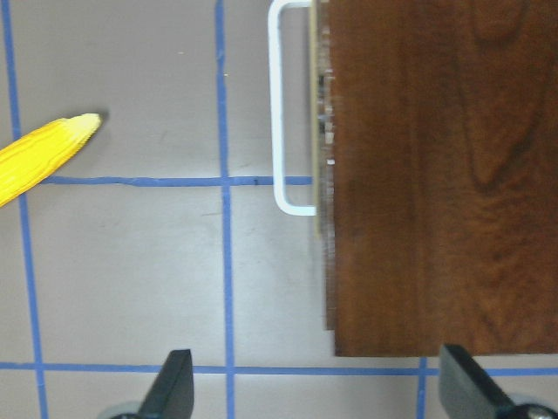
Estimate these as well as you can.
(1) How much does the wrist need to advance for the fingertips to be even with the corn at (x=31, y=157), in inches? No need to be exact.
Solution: About 11 inches.
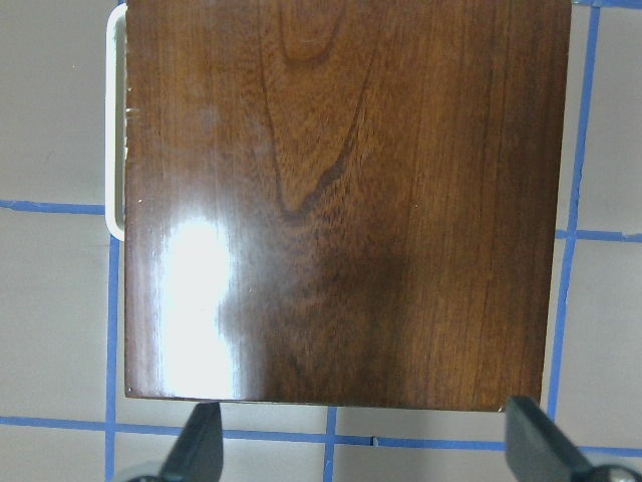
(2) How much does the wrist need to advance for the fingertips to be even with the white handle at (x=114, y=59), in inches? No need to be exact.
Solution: About 7 inches.
